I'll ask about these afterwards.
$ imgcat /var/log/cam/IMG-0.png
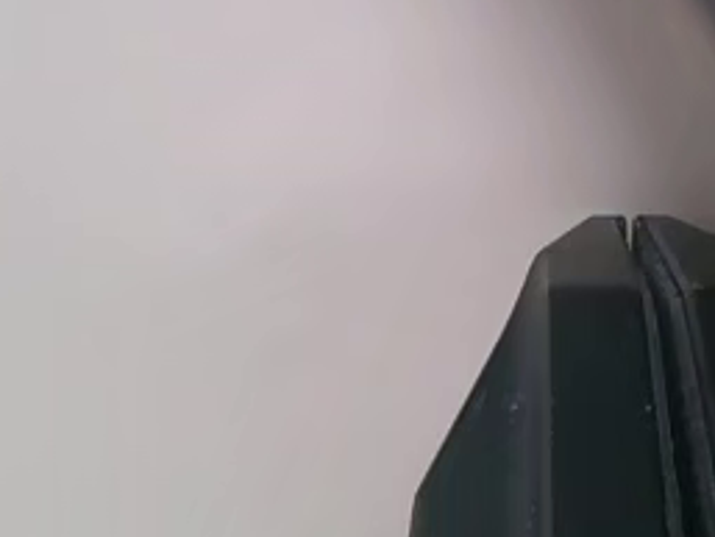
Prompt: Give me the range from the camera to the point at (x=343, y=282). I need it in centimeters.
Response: That's 10.4 centimetres.

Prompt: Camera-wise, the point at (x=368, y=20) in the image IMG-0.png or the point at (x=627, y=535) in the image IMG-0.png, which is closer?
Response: The point at (x=627, y=535) in the image IMG-0.png is in front.

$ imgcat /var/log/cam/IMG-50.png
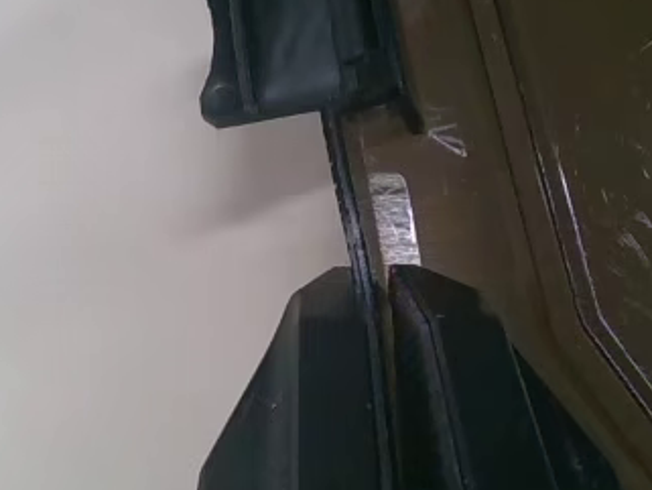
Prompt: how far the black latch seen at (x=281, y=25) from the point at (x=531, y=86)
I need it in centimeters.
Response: Just about 3.7 centimetres.

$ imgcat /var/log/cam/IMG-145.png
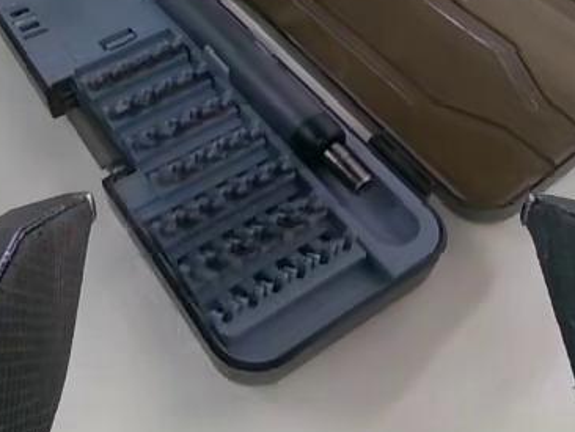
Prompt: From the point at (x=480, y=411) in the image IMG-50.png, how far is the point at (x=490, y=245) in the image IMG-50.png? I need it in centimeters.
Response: About 4.3 centimetres apart.

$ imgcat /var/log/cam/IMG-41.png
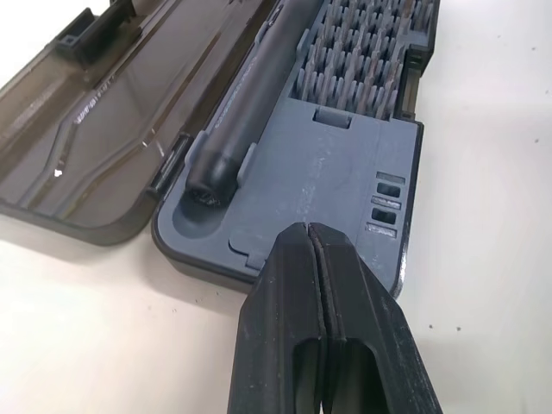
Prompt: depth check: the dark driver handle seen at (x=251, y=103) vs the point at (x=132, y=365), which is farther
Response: The dark driver handle seen at (x=251, y=103), by depth.

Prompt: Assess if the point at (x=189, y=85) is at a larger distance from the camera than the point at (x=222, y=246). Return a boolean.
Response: true

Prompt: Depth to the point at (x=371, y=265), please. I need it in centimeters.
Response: Roughly 9.8 centimetres.

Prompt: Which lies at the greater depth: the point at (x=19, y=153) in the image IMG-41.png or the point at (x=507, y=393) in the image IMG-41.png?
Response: The farther one is the point at (x=19, y=153) in the image IMG-41.png.

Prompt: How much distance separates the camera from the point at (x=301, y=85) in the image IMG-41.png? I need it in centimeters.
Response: The depth is 13.4 centimetres.

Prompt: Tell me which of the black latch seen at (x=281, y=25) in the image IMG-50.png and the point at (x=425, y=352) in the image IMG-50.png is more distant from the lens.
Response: That would be the black latch seen at (x=281, y=25) in the image IMG-50.png.

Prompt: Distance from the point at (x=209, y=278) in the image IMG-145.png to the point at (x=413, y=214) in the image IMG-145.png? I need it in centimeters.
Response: Around 6.4 centimetres, point to point.

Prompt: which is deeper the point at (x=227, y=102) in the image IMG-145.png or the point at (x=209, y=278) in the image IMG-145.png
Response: Looks like the point at (x=227, y=102) in the image IMG-145.png.

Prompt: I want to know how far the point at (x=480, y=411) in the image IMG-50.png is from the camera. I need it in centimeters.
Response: 6.8 centimetres, roughly.

